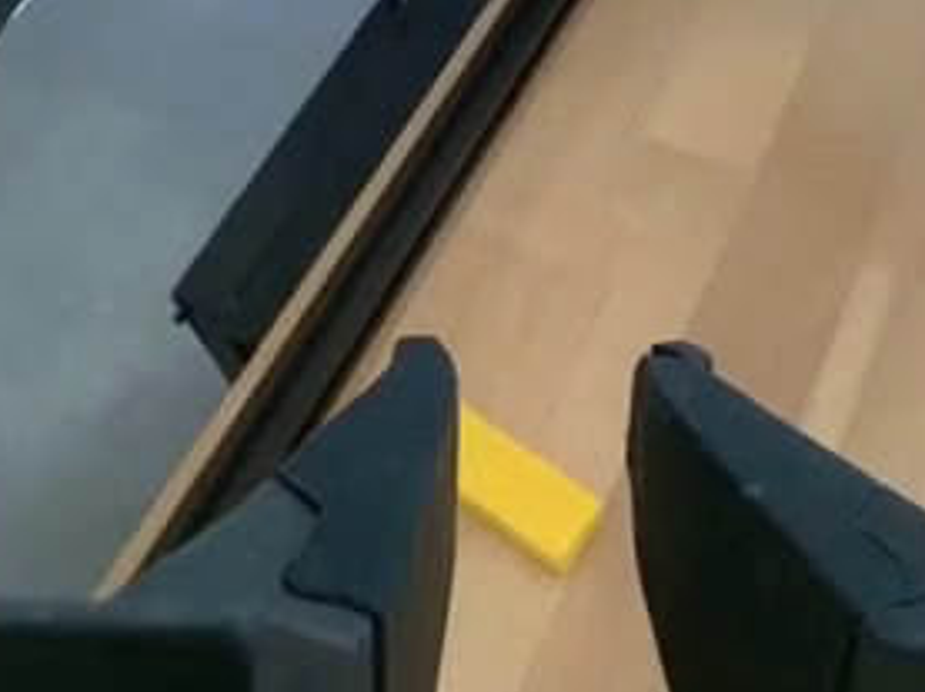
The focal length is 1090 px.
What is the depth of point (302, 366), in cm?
37.9
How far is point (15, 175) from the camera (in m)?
1.574
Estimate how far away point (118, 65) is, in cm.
168.9
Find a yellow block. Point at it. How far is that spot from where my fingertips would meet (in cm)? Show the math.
Where the fingertips would meet: pixel (544, 398), depth ≈ 11.0 cm
Yellow block: pixel (525, 496), depth ≈ 34.2 cm
Ahead = object depth - fingertip depth = 34.2 - 11.0 = 23.2 cm
Right of the fingertips ≈ 1.6 cm
Down from the fingertips ≈ 7.1 cm
Total distance = √(ahead² + right² + down²) = √(23.2² + 1.6² + 7.1²) = 24.3 cm
